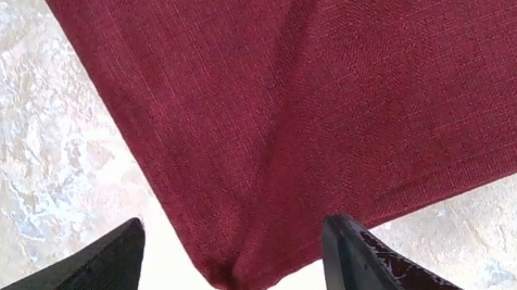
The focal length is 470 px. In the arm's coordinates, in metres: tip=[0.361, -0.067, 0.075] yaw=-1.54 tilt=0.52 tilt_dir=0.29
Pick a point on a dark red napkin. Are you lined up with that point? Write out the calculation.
Dark red napkin: pixel (357, 43)
Going straight down, the gripper lands at: (265, 161)
Error right in the picture ≈ 0.036 m
Error up in the picture ≈ 0.052 m
Picture right, in the arm's axes = (cos(yaw), sin(yaw)) = (cos(-1.54), sin(-1.54)) = (0.031, -1.000)
Picture up, in the arm's axes = (-sin(yaw), cos(yaw)) = (1.000, 0.031)
Move = error right × picture right + error up × picture up = 0.036 × (0.031, -1.000) + 0.052 × (1.000, 0.031) = (0.053, -0.034) m
New position = tip + move = (0.361, -0.067) + (0.053, -0.034) = (0.414, -0.101) m
Length of the move = √(0.053² + (-0.034)²) = 0.063 m
Lined up (within 0.02 m)? 0.063 ≥ 0.02, so no
